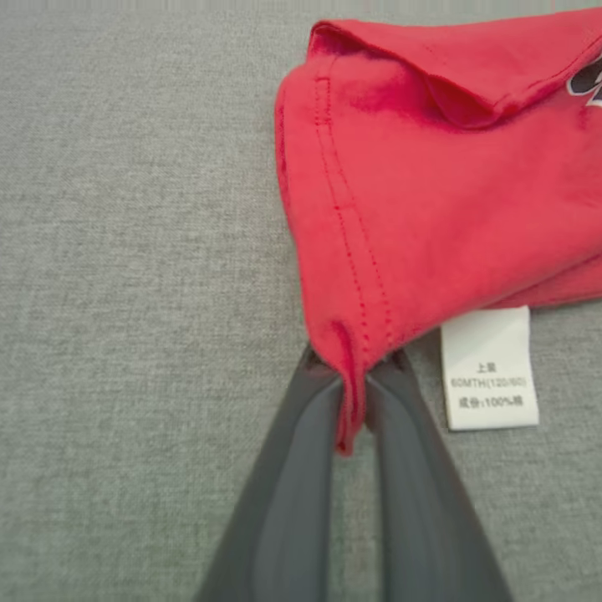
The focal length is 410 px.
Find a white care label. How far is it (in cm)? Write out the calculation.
Position in the image: (488, 368)
Opposite edges: (441, 374), (531, 366)
Size in the image = sqrt((531 - 441)**2 + (374 - 366)**2) = 90 px
Actual size ~ 2.5 cm
Distance from the camera = focal length * actual size / size in the image = 410 * 2.5 / 90 = 11.4 cm
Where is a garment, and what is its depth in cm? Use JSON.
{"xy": [474, 183], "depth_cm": 13.8}
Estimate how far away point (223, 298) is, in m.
0.121
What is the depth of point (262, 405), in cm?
10.5
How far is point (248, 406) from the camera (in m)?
0.105
